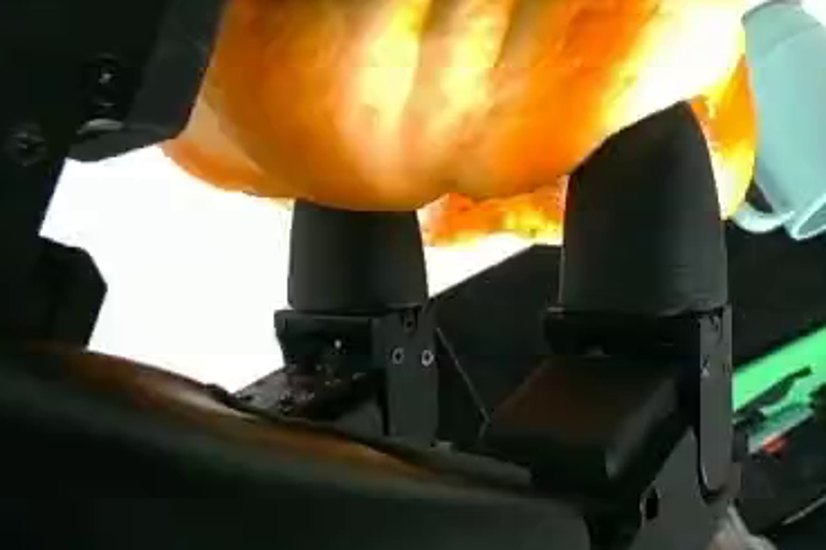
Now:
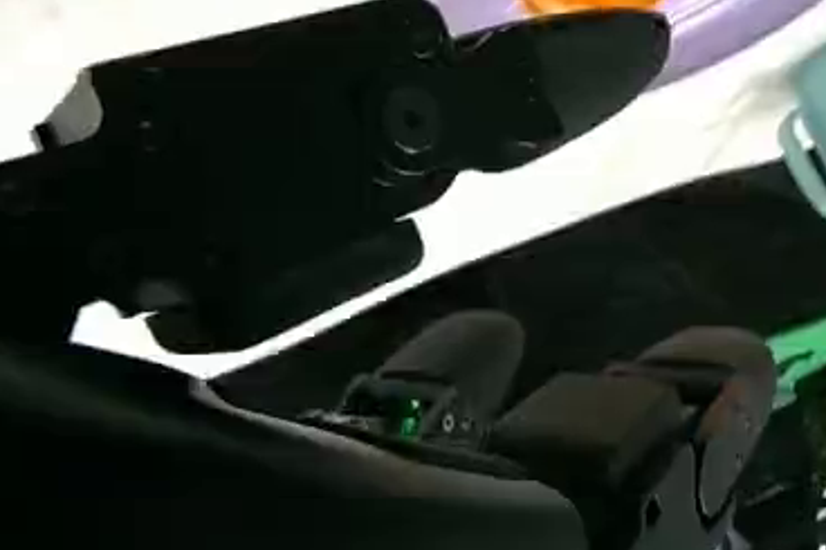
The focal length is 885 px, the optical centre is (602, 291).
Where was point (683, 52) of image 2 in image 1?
hidden
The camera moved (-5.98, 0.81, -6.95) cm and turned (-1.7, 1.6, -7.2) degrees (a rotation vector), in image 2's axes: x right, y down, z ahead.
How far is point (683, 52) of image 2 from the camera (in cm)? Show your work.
In image 1: hidden, so can't triangulate
Depth by eye ~ 36.1 cm
